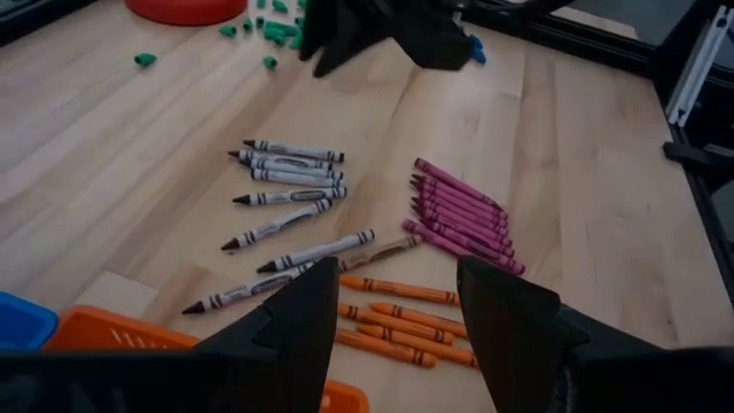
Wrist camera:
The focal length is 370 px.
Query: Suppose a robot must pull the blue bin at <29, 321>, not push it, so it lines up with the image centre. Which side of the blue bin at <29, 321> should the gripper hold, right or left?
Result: Right.
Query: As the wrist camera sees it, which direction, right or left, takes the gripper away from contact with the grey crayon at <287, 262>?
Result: Right.
